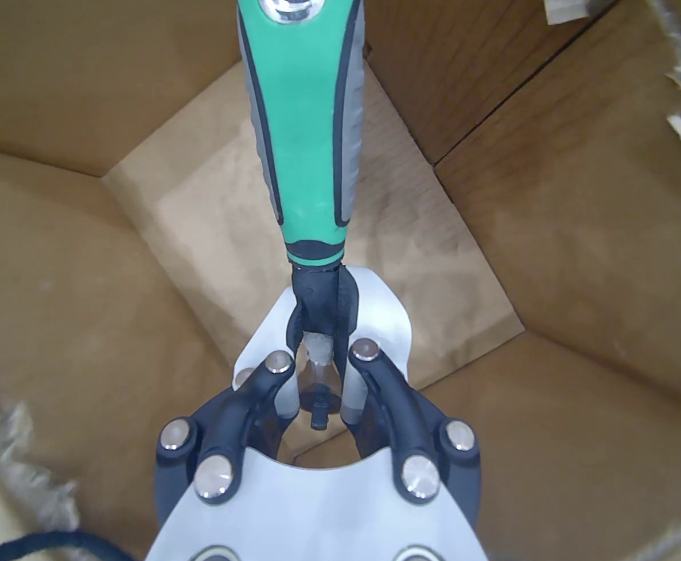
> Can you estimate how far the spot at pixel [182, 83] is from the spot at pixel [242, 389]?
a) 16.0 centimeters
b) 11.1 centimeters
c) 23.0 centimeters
c
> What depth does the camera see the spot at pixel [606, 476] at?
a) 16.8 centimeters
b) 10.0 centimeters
b
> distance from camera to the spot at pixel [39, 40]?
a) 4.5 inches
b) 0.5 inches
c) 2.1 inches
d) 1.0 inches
a
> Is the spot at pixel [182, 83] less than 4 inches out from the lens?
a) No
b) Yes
a
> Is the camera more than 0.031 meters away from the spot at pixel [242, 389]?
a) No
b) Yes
b
